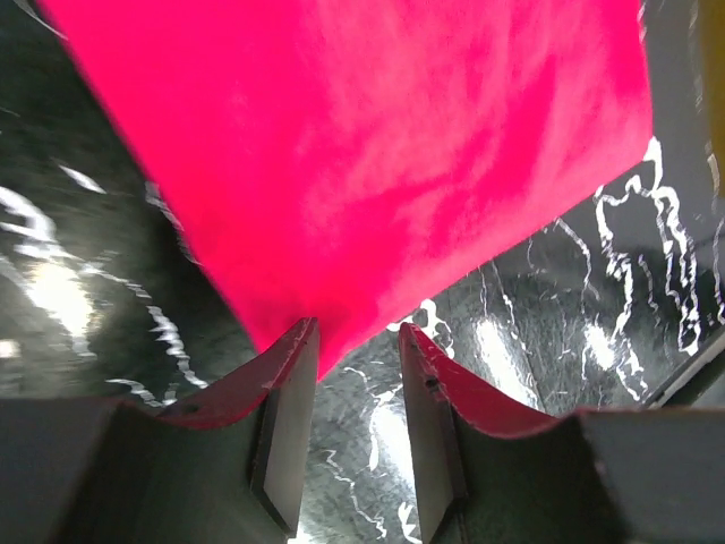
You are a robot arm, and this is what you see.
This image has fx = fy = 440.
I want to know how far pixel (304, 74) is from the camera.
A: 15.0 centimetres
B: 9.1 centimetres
A
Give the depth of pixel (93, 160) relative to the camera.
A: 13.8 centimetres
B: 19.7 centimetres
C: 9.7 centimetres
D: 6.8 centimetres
A
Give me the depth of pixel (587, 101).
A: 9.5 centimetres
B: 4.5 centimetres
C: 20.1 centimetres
C
